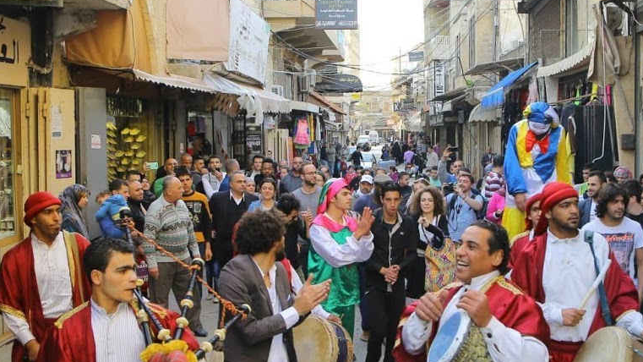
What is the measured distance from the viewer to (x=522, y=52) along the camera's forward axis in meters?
27.1

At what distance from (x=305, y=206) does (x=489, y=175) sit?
244 centimetres

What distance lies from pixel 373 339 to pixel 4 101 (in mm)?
5666

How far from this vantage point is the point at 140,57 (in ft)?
41.8

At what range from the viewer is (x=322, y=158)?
141ft

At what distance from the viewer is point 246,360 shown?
4.68m

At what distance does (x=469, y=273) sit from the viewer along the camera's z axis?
4.04 meters

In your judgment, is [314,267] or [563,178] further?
[563,178]

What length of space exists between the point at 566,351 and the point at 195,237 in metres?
6.40

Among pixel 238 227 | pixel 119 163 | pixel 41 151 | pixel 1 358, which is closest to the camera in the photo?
pixel 238 227

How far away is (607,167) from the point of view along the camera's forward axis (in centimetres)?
1431

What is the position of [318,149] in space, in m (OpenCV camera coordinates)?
(-0.09, -1.59, 46.24)

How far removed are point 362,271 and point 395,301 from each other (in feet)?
1.25

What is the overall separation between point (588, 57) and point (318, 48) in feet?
82.0

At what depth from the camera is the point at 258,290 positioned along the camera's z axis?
4.83m

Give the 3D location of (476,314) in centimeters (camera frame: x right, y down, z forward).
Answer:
(62, 53, 357)

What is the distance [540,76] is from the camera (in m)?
18.6

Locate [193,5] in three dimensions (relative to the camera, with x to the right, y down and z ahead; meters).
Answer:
(-2.27, -3.14, 16.69)

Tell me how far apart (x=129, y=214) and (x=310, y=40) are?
92.5 ft

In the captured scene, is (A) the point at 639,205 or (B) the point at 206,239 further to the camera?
(B) the point at 206,239

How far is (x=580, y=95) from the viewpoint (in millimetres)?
17842

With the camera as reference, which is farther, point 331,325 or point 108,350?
point 331,325

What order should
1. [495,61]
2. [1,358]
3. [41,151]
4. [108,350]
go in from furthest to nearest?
[495,61] → [41,151] → [1,358] → [108,350]
